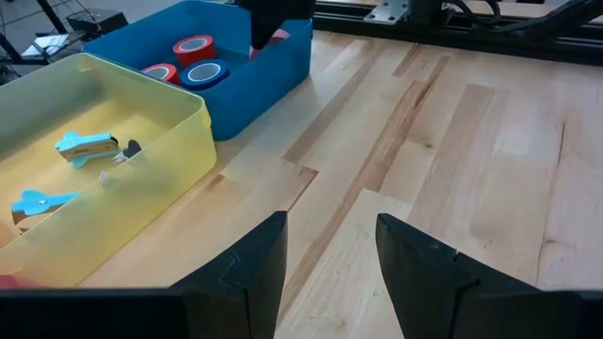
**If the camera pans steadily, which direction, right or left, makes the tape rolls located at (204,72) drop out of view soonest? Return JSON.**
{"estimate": "right"}

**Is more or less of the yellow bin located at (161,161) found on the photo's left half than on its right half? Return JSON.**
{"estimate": "more"}

